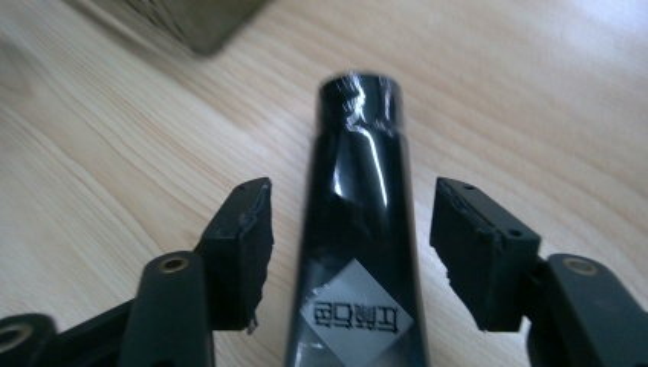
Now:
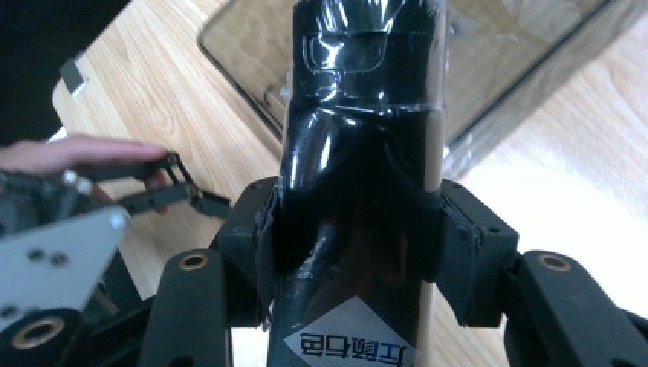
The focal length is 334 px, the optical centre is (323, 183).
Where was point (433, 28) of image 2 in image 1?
moved
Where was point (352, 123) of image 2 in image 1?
moved
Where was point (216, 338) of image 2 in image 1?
on the gripper
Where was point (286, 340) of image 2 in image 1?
moved
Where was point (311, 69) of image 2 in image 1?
moved
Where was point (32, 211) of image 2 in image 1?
out of view
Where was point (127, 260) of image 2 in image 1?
out of view
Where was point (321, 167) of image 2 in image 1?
moved
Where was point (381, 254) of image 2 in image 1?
moved
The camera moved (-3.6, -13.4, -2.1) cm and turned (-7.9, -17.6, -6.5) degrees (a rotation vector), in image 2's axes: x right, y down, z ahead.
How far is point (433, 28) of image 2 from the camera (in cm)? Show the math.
Match in image 1: it moved, so can't triangulate
Estimated depth ≈ 7.3 cm
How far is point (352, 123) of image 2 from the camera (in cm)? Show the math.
Match in image 1: it moved, so can't triangulate
Estimated depth ≈ 7.3 cm
